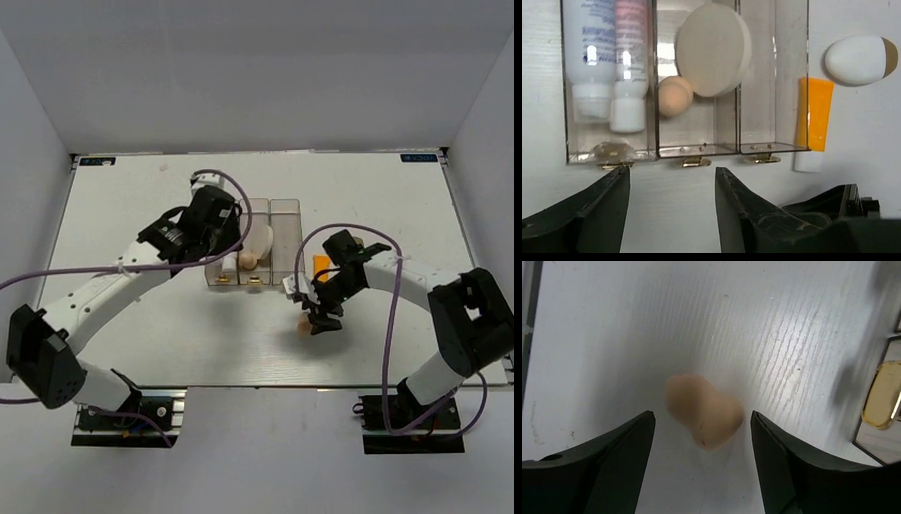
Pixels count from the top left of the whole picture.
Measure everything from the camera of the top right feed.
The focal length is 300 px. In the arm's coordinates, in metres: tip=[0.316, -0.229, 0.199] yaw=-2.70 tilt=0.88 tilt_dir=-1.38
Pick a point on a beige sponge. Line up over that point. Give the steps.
Beige sponge: at (674, 97)
Going straight down, the gripper lands at: (634, 151)
Offset right in the image ≈ 0.038 m
Offset up in the image ≈ 0.052 m
Image right, in the arm's axes = (cos(yaw), sin(yaw)) = (cos(-2.70), sin(-2.70)) = (-0.904, -0.427)
Image up, in the arm's axes = (-sin(yaw), cos(yaw)) = (0.427, -0.904)
Move = offset right × image right + offset up × image up = 0.038 × (-0.904, -0.427) + 0.052 × (0.427, -0.904) = (-0.012, -0.063) m
New position = tip + move = (0.316, -0.229) + (-0.012, -0.063) = (0.304, -0.292) m
Distance to move = √((-0.012)² + (-0.063)²) = 0.064 m
Lined up already (within 0.02 m)? 0.064 ≥ 0.02, so no
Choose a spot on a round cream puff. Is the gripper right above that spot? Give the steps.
Round cream puff: at (713, 49)
Going straight down, the gripper lands at: (634, 151)
Offset right in the image ≈ 0.073 m
Offset up in the image ≈ 0.097 m
Image right, in the arm's axes = (cos(yaw), sin(yaw)) = (cos(-2.70), sin(-2.70)) = (-0.904, -0.427)
Image up, in the arm's axes = (-sin(yaw), cos(yaw)) = (0.427, -0.904)
Move = offset right × image right + offset up × image up = 0.073 × (-0.904, -0.427) + 0.097 × (0.427, -0.904) = (-0.025, -0.119) m
New position = tip + move = (0.316, -0.229) + (-0.025, -0.119) = (0.291, -0.348) m
Distance to move = √((-0.025)² + (-0.119)²) = 0.122 m
Lined up (within 0.02 m)? 0.122 ≥ 0.02, so no
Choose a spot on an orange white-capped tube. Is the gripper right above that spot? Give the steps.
Orange white-capped tube: at (813, 123)
Going straight down, the gripper lands at: (634, 151)
Offset right in the image ≈ 0.220 m
Offset up in the image ≈ 0.028 m
Image right, in the arm's axes = (cos(yaw), sin(yaw)) = (cos(-2.70), sin(-2.70)) = (-0.904, -0.427)
Image up, in the arm's axes = (-sin(yaw), cos(yaw)) = (0.427, -0.904)
Move = offset right × image right + offset up × image up = 0.220 × (-0.904, -0.427) + 0.028 × (0.427, -0.904) = (-0.187, -0.119) m
New position = tip + move = (0.316, -0.229) + (-0.187, -0.119) = (0.129, -0.348) m
Distance to move = √((-0.187)² + (-0.119)²) = 0.222 m
Lined up (within 0.02 m)? 0.222 ≥ 0.02, so no
